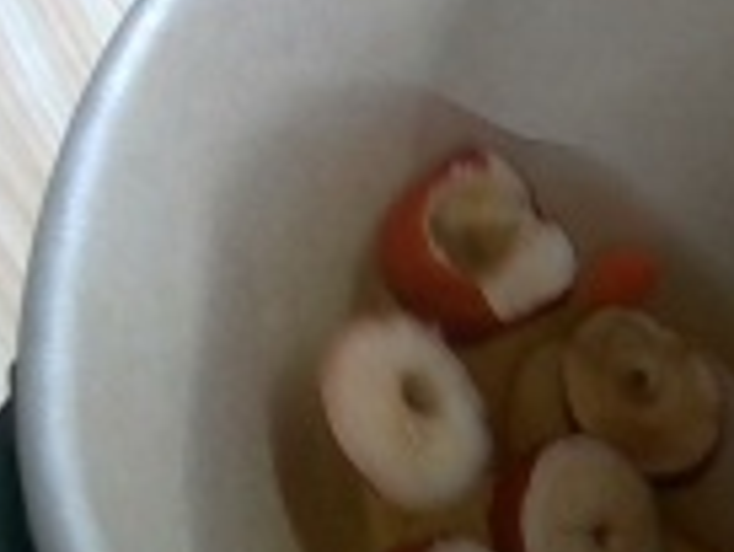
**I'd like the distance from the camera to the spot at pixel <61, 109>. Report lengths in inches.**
It's about 17.1 in away.

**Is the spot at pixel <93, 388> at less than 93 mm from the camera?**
yes

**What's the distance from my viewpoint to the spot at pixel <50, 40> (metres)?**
It's about 0.441 m away.

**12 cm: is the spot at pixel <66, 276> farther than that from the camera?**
no

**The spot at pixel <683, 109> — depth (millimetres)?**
Around 121 mm.

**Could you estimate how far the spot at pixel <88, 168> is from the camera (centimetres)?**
The spot at pixel <88, 168> sits about 7.5 cm away.

